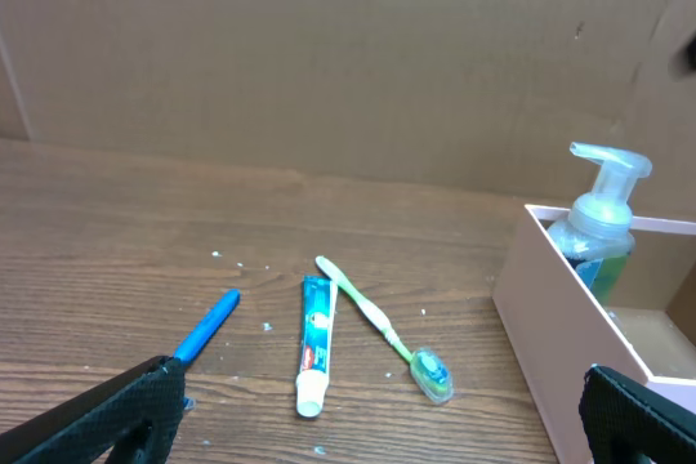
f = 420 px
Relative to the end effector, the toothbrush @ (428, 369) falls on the right.
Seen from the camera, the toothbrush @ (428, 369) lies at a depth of 298 mm.
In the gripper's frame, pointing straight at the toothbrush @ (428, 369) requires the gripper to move down.
